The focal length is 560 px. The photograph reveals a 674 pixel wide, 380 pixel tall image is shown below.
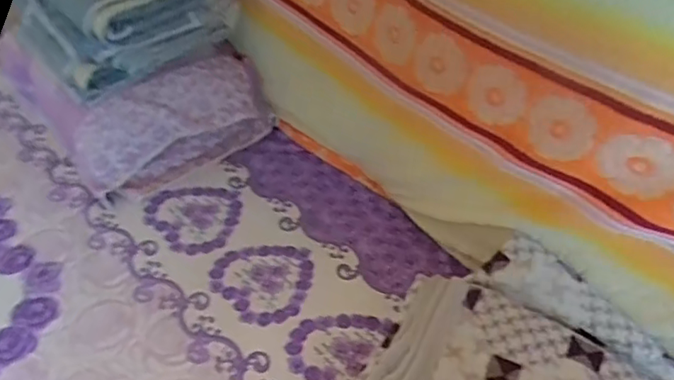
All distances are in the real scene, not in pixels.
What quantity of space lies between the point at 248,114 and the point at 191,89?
12.4cm

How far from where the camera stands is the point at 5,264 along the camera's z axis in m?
0.991

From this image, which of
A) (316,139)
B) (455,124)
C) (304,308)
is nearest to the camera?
(455,124)

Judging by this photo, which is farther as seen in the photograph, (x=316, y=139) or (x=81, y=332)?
(x=316, y=139)

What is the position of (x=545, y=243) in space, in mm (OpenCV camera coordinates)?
(324, 83, 874)

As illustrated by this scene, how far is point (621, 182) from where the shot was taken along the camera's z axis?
0.758m

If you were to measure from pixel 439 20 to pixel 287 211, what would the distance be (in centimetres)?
50.3

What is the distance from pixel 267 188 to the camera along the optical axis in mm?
1185

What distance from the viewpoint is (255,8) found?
105.8 centimetres

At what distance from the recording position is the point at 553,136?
84.5 cm

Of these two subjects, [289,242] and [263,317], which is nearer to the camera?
[263,317]

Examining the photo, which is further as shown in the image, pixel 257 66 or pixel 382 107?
pixel 257 66

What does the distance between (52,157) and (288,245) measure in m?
0.546

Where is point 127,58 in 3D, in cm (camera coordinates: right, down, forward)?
(-37.2, -23.3, 99.5)

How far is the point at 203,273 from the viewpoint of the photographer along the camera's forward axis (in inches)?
39.64

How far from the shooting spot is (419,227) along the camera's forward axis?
1108mm

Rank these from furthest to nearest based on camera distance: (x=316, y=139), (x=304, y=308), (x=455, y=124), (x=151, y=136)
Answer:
1. (x=316, y=139)
2. (x=151, y=136)
3. (x=304, y=308)
4. (x=455, y=124)

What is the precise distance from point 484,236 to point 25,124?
1016 mm

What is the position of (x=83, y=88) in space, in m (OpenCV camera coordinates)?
(-0.469, -0.188, 1.040)

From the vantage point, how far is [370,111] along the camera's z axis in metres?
1.047

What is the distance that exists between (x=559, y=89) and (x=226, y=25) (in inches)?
26.10

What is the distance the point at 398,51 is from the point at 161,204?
54.1 centimetres

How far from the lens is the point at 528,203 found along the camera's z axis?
33.80 inches
